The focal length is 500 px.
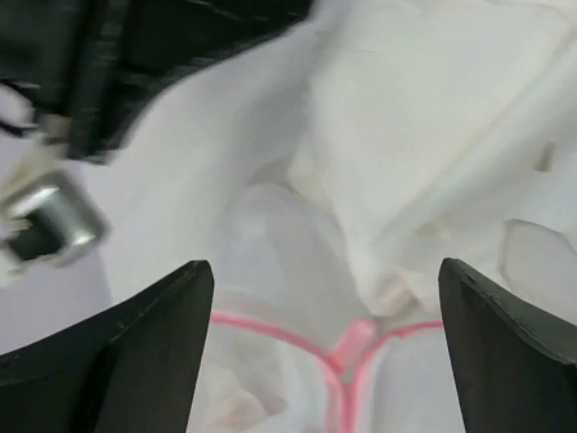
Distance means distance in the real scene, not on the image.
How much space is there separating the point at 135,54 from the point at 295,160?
6.38 inches

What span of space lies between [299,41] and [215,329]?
268 millimetres

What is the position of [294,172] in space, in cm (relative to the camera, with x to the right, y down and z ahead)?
(0.4, -3.1, 34.9)

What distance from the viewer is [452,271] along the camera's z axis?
0.133m

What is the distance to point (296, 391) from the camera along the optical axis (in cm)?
25.9

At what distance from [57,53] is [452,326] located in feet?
0.560

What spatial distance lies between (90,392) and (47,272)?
2.166ft

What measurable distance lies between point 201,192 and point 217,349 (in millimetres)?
145

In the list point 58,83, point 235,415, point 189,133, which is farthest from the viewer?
point 189,133

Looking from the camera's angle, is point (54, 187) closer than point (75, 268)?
Yes

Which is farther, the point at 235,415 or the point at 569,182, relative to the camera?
the point at 235,415

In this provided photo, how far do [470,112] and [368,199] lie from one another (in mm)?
80

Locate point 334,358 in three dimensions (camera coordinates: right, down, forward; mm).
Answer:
(23, 70, 247)

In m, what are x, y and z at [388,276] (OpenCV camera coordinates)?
(0.059, 0.035, 0.294)

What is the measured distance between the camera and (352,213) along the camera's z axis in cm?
30.9

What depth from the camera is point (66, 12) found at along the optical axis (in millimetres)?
189

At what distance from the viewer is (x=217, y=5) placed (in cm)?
20.4

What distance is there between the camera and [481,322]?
10.8 cm

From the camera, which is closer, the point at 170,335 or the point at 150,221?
the point at 170,335

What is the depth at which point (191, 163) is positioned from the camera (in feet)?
1.511

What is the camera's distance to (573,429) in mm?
67

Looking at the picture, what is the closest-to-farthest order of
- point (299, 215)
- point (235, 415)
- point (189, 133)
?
point (299, 215) → point (235, 415) → point (189, 133)

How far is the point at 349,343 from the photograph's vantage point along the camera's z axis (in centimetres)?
24.1
